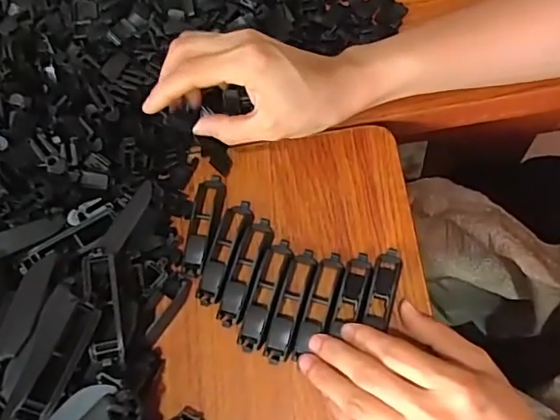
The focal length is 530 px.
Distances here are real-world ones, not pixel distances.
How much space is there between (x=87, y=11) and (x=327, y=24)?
18.5 centimetres

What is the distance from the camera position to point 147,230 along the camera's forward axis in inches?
14.09

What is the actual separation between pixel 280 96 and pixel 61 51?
0.604 ft

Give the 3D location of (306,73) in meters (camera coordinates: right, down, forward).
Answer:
(0.017, -0.085, 0.332)

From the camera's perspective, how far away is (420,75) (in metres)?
0.344

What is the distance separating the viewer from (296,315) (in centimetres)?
34.4

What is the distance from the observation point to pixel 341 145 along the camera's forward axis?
0.393 metres

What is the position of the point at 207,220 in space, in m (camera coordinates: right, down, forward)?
(-0.052, 0.008, 0.383)

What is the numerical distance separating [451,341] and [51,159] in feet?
0.925

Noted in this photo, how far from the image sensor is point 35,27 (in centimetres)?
42.9

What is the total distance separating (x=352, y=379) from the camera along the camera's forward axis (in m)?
0.298

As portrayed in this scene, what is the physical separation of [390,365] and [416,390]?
1.9cm

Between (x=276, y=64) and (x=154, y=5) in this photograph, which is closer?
(x=276, y=64)

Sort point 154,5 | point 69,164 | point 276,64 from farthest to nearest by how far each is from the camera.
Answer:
point 154,5 > point 69,164 > point 276,64

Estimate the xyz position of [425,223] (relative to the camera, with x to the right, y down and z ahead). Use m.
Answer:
(0.139, 0.013, 0.502)

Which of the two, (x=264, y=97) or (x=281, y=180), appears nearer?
(x=264, y=97)

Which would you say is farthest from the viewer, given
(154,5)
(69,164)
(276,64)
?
(154,5)

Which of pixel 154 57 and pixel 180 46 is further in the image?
pixel 154 57

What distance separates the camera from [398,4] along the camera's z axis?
429mm

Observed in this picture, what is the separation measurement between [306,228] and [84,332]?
0.157 metres

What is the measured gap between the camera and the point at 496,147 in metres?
0.521

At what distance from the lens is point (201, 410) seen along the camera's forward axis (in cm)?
34.4

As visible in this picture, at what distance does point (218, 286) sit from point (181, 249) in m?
0.047
